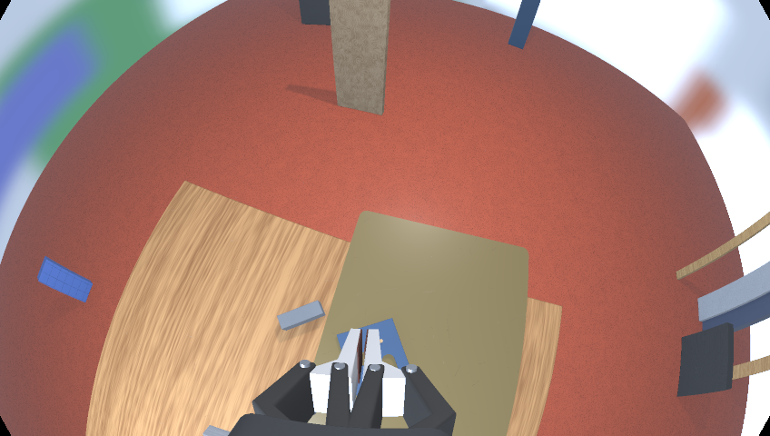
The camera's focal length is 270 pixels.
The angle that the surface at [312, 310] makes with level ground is 1°.
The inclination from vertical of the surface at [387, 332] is 90°.
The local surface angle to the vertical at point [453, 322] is 90°.
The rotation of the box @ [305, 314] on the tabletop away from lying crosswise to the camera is 26°.
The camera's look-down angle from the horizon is 61°.
